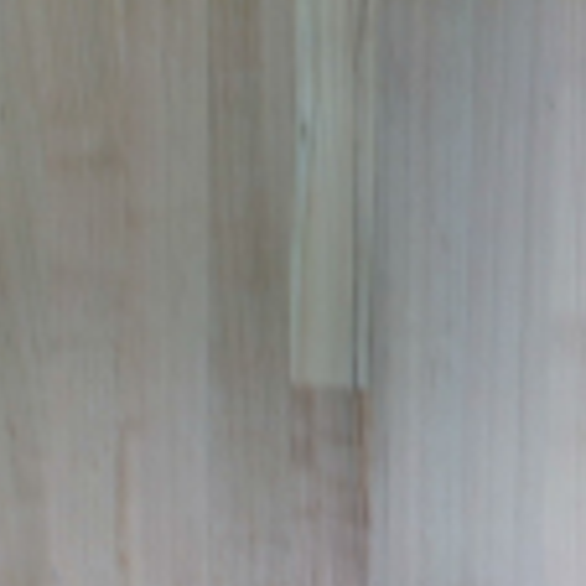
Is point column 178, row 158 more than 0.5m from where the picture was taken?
No.
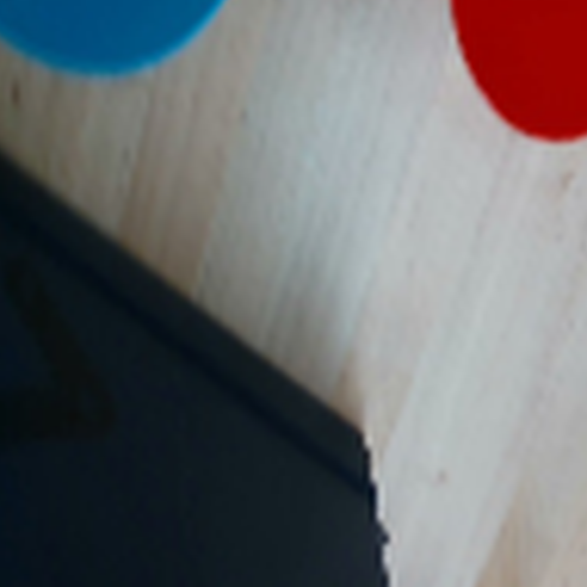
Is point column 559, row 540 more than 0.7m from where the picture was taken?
No.
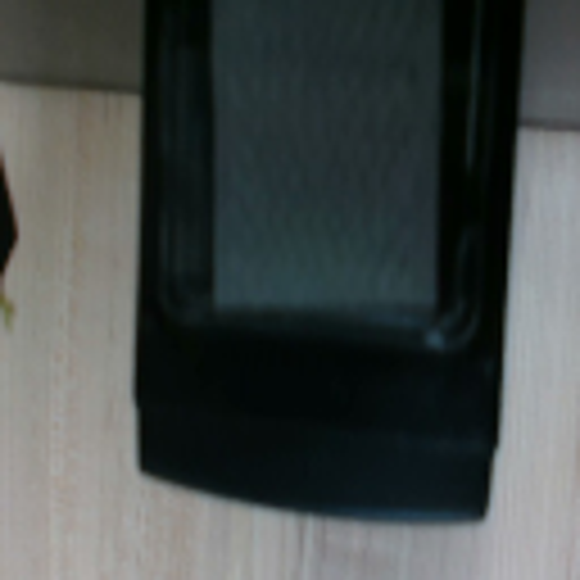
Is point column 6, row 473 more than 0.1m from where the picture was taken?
Yes.
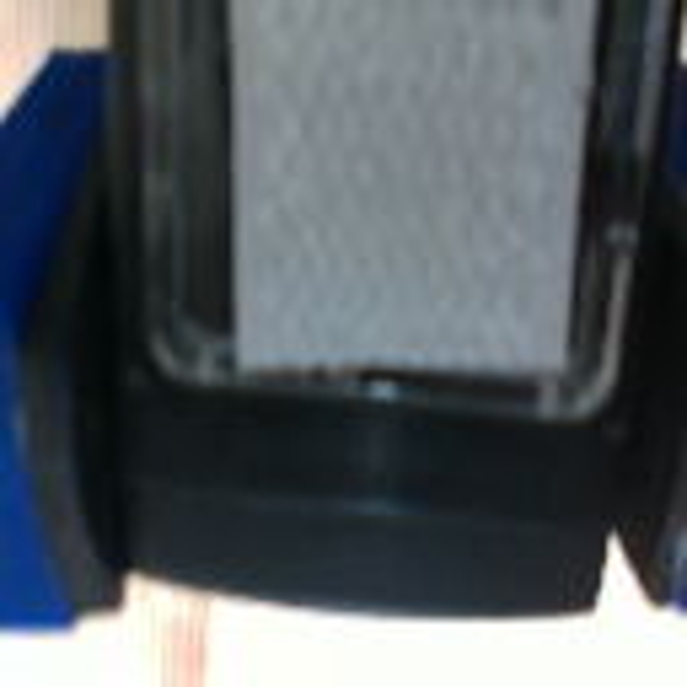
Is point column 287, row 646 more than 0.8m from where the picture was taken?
No.
